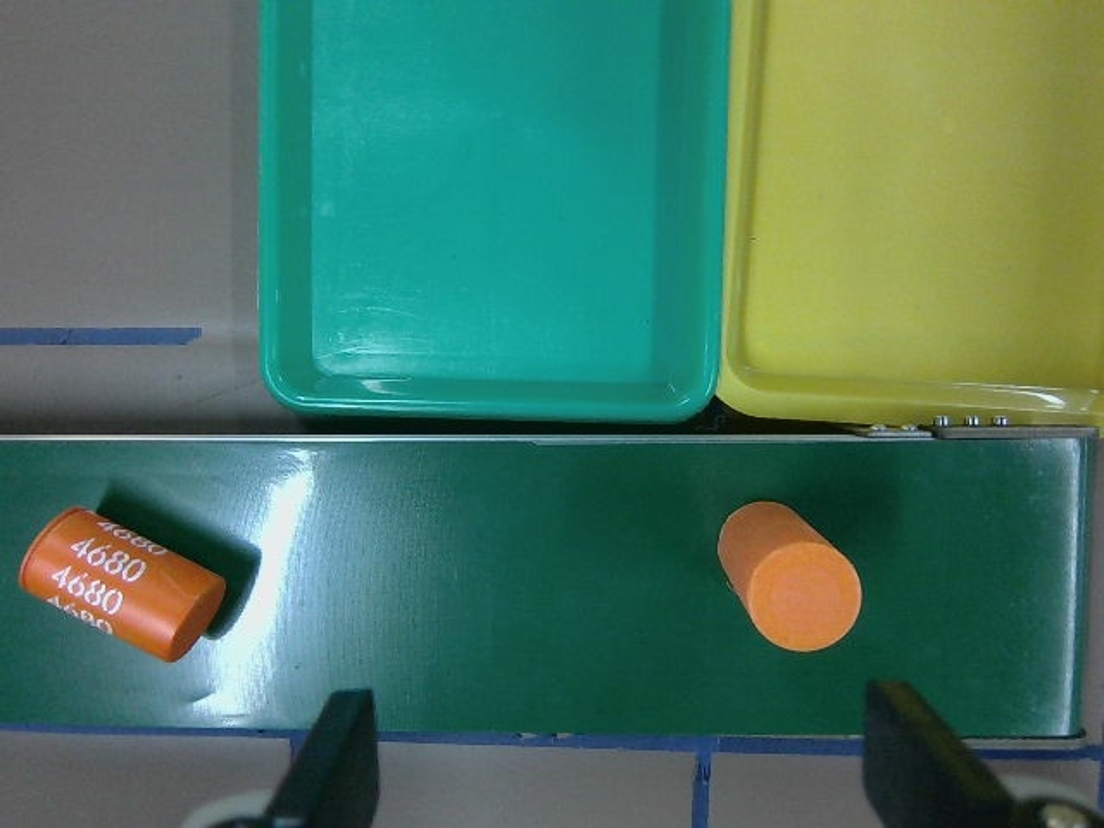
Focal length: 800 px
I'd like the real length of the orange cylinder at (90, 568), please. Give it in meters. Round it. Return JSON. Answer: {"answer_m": 0.09}
